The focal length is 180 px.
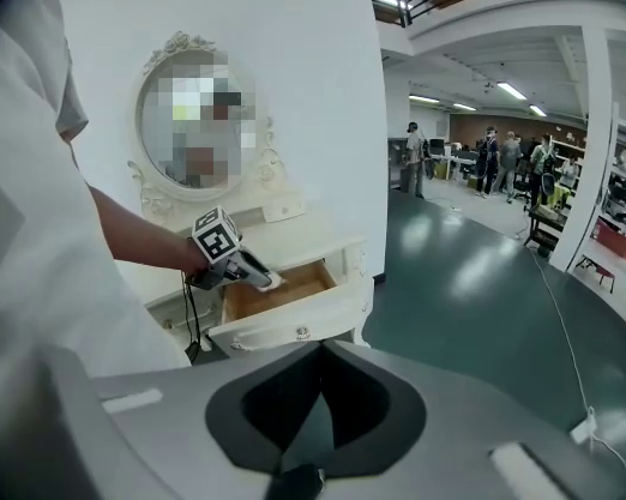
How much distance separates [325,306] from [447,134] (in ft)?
24.880

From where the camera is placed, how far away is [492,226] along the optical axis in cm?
212.1

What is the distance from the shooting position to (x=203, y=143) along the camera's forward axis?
2.296 feet

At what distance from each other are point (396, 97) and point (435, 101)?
179.0 cm

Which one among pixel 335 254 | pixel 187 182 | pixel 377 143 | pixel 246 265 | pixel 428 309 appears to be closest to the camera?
pixel 246 265

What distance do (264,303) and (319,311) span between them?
250mm

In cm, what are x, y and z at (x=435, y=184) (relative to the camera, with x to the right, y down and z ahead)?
(325.7, -179.5, 409.8)

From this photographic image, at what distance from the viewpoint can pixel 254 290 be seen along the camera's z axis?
635 mm

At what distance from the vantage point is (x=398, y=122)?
353.4 centimetres

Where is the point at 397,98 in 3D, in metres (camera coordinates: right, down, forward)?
(1.902, -3.537, 3.249)

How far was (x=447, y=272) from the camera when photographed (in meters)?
1.428

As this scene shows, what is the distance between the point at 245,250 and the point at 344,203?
2.315ft

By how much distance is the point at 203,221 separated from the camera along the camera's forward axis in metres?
0.325

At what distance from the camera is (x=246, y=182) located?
777mm

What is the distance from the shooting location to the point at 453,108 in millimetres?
3933

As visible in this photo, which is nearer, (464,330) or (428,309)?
(464,330)

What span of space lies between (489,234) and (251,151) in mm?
2853

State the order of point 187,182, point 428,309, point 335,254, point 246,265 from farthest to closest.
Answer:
point 428,309, point 187,182, point 335,254, point 246,265

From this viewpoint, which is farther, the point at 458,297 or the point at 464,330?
the point at 458,297

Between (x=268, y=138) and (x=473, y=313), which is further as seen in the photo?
(x=473, y=313)

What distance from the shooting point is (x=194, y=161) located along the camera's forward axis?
718 millimetres

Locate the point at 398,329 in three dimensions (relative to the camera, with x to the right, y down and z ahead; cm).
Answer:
(57.7, 53.7, 108.6)

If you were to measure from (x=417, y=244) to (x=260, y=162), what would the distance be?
1.854 meters
